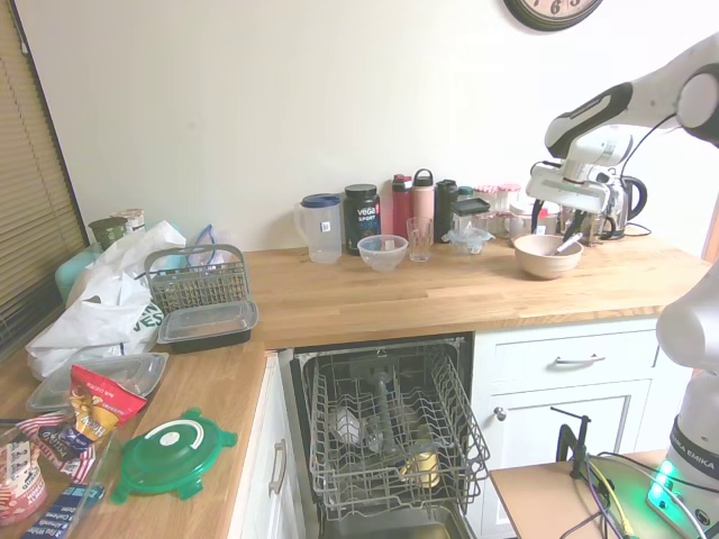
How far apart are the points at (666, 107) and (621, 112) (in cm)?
8.1
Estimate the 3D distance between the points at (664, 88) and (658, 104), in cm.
3.5
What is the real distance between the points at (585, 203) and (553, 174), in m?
0.114
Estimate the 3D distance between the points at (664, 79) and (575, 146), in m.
0.245
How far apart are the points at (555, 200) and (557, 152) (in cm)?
19.4
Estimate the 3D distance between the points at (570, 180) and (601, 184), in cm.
7.5
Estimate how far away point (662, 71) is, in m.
0.735
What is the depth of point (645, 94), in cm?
77.2
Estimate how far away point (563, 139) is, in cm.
95.5
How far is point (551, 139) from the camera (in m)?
0.988
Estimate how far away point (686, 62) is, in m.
0.683
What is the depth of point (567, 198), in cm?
113.6
